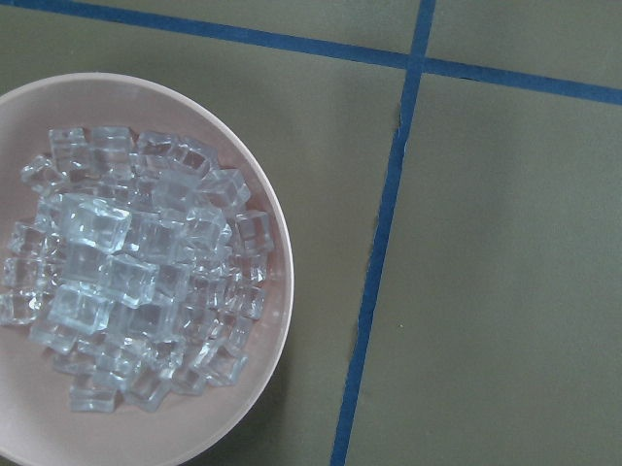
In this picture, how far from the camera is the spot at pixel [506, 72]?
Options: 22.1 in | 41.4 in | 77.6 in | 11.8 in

11.8 in

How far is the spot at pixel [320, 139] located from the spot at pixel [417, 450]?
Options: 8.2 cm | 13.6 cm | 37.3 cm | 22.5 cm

22.5 cm

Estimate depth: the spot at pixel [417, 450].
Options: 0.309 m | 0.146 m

0.309 m

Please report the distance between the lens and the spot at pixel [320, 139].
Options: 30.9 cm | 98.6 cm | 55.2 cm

30.9 cm

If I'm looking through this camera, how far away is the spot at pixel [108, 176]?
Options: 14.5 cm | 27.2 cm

27.2 cm

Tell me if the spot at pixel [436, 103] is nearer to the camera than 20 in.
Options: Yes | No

Yes

